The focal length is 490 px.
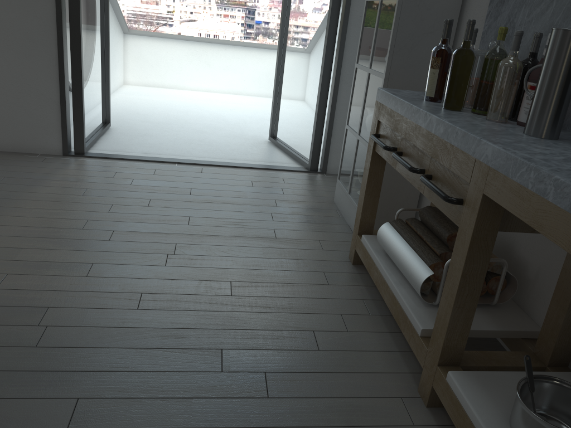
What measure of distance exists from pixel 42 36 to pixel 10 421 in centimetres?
303

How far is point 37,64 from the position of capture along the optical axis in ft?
12.3

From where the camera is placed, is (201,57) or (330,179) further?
(201,57)

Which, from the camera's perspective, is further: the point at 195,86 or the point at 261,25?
the point at 261,25

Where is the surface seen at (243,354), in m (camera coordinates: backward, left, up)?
(-1.92, 0.16, -0.60)

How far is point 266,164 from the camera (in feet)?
14.5

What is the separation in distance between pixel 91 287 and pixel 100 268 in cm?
18

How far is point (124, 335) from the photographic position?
195 cm

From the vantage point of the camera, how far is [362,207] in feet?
8.62

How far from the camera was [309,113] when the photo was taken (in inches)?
855

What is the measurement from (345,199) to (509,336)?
1643 millimetres

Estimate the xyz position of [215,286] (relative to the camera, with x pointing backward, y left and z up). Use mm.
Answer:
(-2368, 335, -420)

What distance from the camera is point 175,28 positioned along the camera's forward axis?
780 inches

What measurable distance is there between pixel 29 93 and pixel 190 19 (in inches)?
674

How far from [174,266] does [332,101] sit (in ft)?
7.17

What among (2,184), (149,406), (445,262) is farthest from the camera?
(2,184)

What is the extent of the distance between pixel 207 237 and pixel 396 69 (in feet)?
4.69

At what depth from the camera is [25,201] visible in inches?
121

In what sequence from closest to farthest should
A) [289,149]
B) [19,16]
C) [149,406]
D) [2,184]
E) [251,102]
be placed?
1. [149,406]
2. [2,184]
3. [19,16]
4. [289,149]
5. [251,102]

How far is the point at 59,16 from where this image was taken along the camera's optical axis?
363cm

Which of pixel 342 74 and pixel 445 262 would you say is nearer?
pixel 445 262

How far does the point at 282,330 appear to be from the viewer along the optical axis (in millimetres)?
2095

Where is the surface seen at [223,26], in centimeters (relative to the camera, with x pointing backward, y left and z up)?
(-1960, 244, 685)
